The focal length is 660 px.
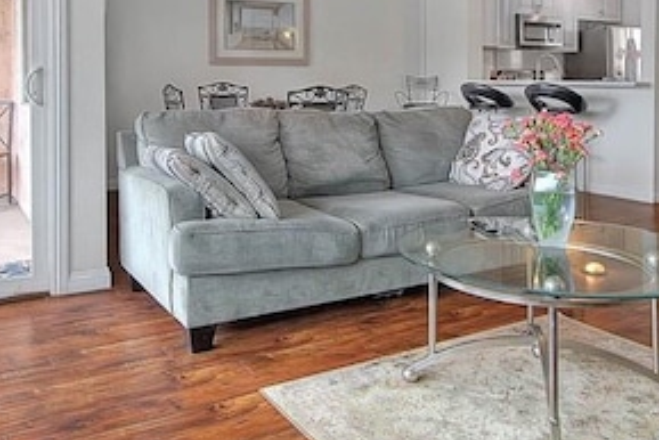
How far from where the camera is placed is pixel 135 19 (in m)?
6.19

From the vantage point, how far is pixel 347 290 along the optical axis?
302 centimetres

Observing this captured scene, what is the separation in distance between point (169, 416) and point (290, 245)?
0.84m

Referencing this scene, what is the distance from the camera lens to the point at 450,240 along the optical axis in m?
2.62

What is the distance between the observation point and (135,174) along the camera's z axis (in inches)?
126

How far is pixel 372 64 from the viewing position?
25.4ft

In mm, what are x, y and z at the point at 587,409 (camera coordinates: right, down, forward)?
(817, 582, 2220)

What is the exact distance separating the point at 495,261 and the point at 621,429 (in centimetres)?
61

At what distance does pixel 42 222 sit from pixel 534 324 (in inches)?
93.0

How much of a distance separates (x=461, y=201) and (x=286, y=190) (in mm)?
919

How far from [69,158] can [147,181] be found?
1.90 feet

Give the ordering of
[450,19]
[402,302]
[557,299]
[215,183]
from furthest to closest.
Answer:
1. [450,19]
2. [402,302]
3. [215,183]
4. [557,299]

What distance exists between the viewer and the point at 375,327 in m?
2.96

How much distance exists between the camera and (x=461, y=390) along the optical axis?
2.35 meters

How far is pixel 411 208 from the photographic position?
3.19 metres

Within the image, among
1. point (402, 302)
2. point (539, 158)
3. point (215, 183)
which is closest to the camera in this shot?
point (539, 158)

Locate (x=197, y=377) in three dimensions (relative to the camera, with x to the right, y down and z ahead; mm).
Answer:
(-477, 548, 2501)

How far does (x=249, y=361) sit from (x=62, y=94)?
1645 millimetres

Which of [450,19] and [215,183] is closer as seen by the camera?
[215,183]

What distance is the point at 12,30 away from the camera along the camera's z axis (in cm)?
319

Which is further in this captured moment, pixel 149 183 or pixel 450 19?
pixel 450 19

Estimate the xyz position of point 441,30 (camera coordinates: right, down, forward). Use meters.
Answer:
(1.35, -2.30, 7.76)

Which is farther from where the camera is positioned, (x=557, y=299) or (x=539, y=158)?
(x=539, y=158)
